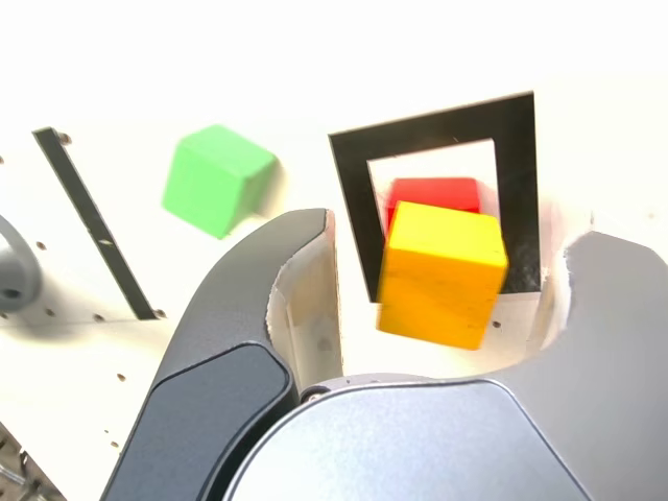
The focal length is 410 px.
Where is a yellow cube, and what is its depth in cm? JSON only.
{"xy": [440, 273], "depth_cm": 14.4}
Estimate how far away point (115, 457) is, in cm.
44.0
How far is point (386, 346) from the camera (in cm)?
27.0
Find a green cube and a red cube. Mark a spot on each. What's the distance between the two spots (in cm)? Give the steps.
Green cube: at (216, 177), depth ~ 19.3 cm
Red cube: at (433, 192), depth ~ 19.1 cm
Difference in the image plane ~ 10.3 cm
Depth difference = 19.3 - 19.1 = 0.2 cm
Total distance = sqrt(difference in the image plane**2 + depth difference**2) = sqrt(10.3**2 + 0.2**2) = 10.3 cm
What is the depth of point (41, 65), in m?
0.233
